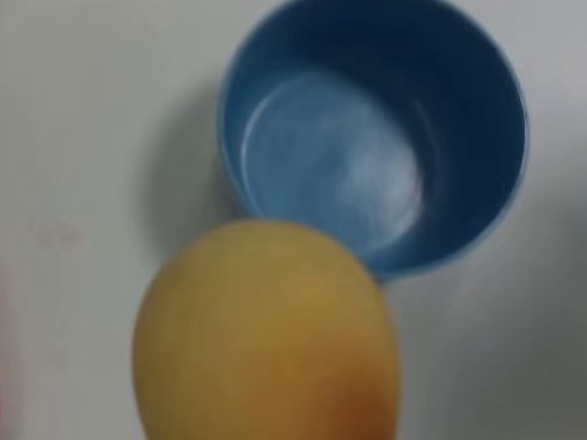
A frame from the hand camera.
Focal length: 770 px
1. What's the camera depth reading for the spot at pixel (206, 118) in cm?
Estimated at 34.1 cm.
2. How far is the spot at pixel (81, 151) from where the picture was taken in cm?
Roughly 32.8 cm.
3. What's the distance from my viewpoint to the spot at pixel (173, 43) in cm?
About 34.7 cm from the camera.
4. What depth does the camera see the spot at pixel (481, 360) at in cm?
It's 33.5 cm away.
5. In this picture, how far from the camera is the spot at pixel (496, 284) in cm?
Depth: 34.4 cm.
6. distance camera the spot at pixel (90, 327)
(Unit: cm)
About 31.1 cm.
